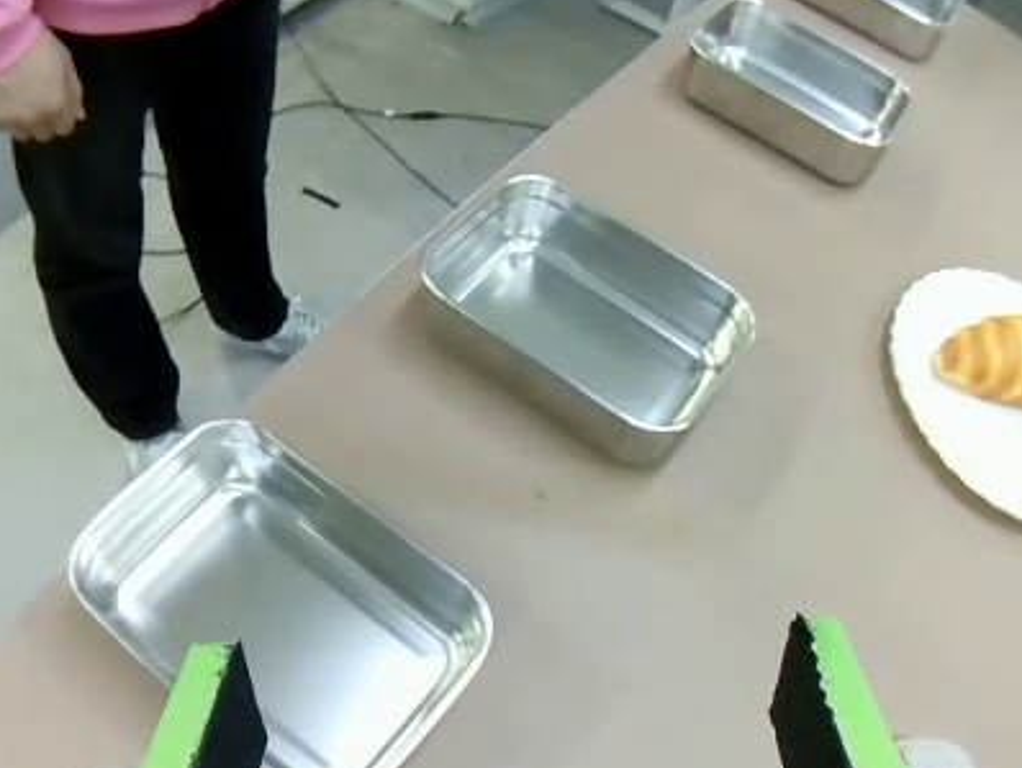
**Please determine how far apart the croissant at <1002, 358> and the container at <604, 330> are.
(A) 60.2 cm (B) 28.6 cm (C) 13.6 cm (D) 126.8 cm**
(B) 28.6 cm

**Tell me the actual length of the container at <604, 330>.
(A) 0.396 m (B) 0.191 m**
(B) 0.191 m

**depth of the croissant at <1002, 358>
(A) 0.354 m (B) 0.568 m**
(B) 0.568 m

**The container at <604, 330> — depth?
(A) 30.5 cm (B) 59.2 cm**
(B) 59.2 cm

